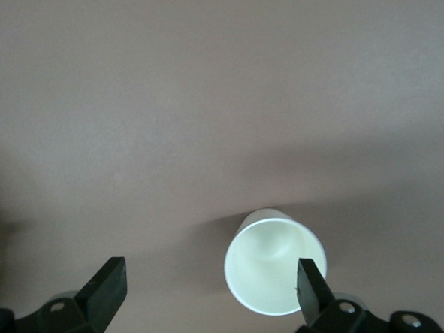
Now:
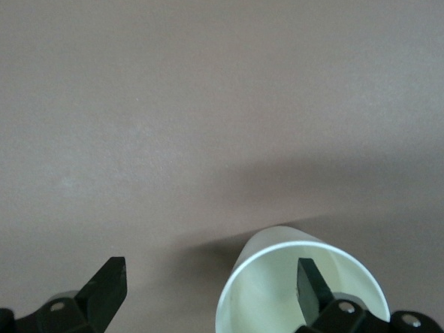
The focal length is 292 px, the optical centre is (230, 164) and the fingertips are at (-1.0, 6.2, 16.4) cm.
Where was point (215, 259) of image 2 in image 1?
[220, 232]
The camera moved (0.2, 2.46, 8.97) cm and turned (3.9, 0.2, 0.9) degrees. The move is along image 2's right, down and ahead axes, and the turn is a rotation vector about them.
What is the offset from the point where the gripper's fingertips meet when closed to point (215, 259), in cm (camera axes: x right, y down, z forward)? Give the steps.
Same point in image 1: (220, 232)
Lens distortion: small
Without the rotation = (220, 232) rotated by (-3.9, -0.2, -0.9) degrees = (220, 253)
Parallax in y = 253 - 259 = -6 px, too small to triangulate
Depth by eye ≈ 21.2 cm
Right of the camera = (x - centre x) * depth / focal length = (215 - 230) * 21.2 / 292 = -1.1 cm
Down from the camera = (y - centre y) * depth / focal length = (259 - 164) * 21.2 / 292 = 6.9 cm
Offset = (right, down, depth) - fingertips = (-1.1, 6.9, 21.2) - (-1.0, 6.2, 16.4) = (-0.1, 0.7, 4.8) cm
Would the fingertips close on that exact spot? no
